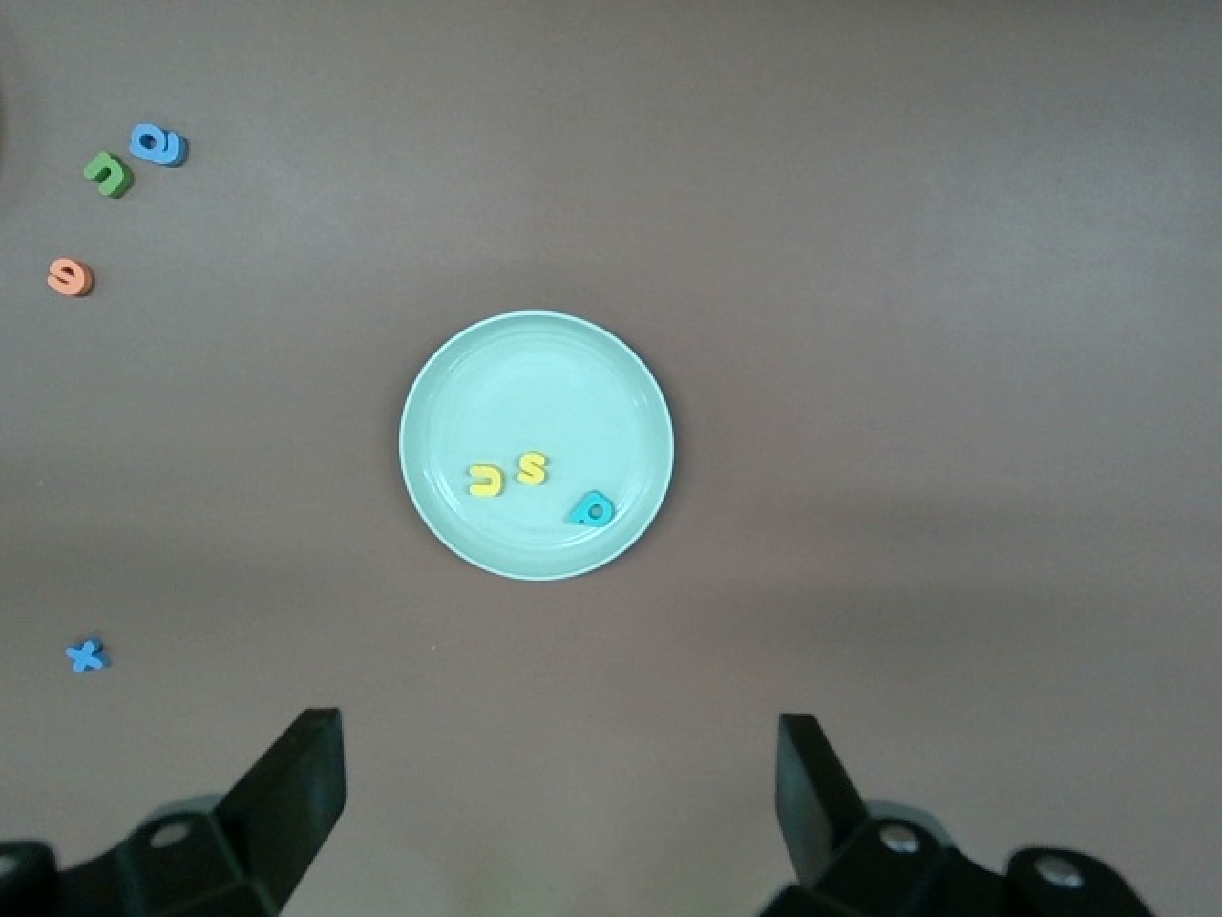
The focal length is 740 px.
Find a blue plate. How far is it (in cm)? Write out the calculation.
Position in the image: (537, 434)
Opposite edges: (400, 446), (673, 446)
Apparent span = 673 - 400 = 273 px
Physical span ≈ 19.9 cm
Depth = focal length × physical span / apparent span = 740 × 19.9 / 273 = 53.9 cm
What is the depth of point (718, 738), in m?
0.608
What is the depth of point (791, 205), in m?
0.528
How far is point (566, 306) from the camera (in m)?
0.542
